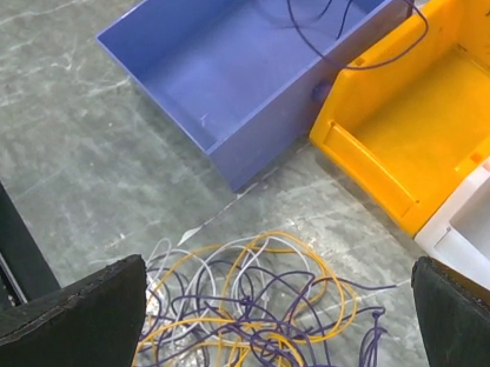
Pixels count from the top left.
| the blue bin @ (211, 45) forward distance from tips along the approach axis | 34.6 cm |
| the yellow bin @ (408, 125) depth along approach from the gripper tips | 24.0 cm |
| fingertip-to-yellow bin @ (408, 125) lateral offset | Right 10.3 cm |
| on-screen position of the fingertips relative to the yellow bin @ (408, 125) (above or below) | Below |
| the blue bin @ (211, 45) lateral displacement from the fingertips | Left 8.2 cm |
